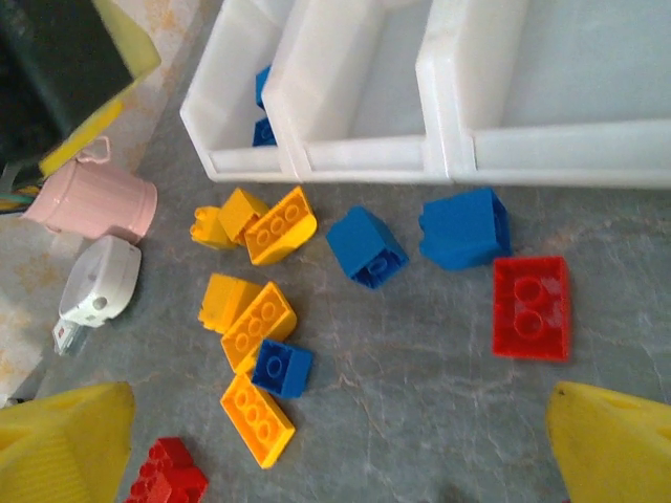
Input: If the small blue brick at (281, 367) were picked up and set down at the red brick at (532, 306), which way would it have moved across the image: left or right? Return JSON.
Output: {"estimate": "right"}
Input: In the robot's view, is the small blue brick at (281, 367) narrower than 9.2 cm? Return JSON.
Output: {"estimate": true}
